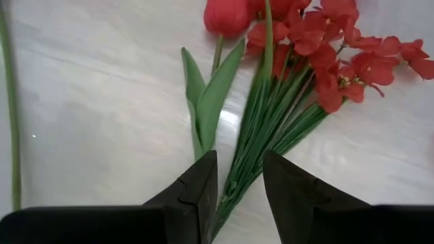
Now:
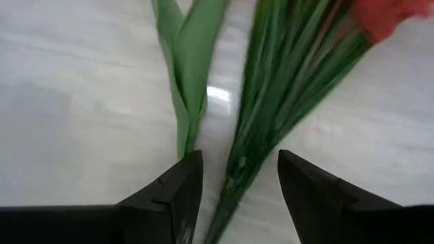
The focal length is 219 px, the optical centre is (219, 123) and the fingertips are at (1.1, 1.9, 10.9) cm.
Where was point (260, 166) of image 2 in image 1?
[247, 187]
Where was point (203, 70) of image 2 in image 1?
[213, 121]
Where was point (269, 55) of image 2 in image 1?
[256, 117]
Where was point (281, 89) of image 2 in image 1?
[263, 139]
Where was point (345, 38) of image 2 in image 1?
[311, 107]
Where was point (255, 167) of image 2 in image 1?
[243, 188]
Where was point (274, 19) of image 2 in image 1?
[262, 93]
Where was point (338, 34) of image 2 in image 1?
[307, 103]
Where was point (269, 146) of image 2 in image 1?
[253, 175]
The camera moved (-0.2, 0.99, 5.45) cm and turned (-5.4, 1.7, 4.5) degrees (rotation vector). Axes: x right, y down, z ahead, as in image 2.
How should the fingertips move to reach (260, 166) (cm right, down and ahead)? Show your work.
Same point in image 1: (247, 187)
Lens distortion: small
Corrected for the turn = (247, 187) rotated by (5.4, -1.7, -4.5) degrees = (244, 163)
Disparity in x = 244 - 260 = -16 px
Pixels from centre = 244 - 219 = 25 px
Depth = (focal length × move right - pixels from centre × move ahead) / disparity = (219 × (-0.2) - 25 × 5.45) / (-16) = (-43.8 - 136.25) / (-16) = -180.05 / (-16) = 11.3 cm
Right of the camera = (x - centre x) × depth / focal length = (260 - 219) × 11.3 / 219 = 2.1 cm
Down from the camera = (y - centre y) × depth / focal length = (166 - 123) × 11.3 / 219 = 2.2 cm
Offset = (right, down, depth) - fingertips = (2.1, 2.2, 11.3) - (1.1, 1.9, 10.9) = (1.0, 0.3, 0.4) cm
Would the fingertips close on that exact spot? yes
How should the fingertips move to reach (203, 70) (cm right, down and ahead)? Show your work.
Same point in image 1: (213, 121)
Lens distortion: small
Corrected for the turn = (213, 121) rotated by (5.4, -1.7, -4.5) degrees = (205, 101)
Disparity in y = 101 - 70 = 31 px
Pixels from centre = 101 - 123 = -22 px
Depth = (focal length × move down - pixels from centre × move ahead) / disparity = (219 × 0.99 - (-22) × 5.45) / 31 = (216.81 - (-119.9)) / 31 = 336.71 / 31 = 10.9 cm
Right of the camera = (x - centre x) × depth / focal length = (203 - 219) × 10.9 / 219 = -0.8 cm
Down from the camera = (y - centre y) × depth / focal length = (70 - 123) × 10.9 / 219 = -2.6 cm
Offset = (right, down, depth) - fingertips = (-0.8, -2.6, 10.9) - (1.1, 1.9, 10.9) = (-1.9, -4.5, 0.0) cm
Would the fingertips close on that exact spot? no
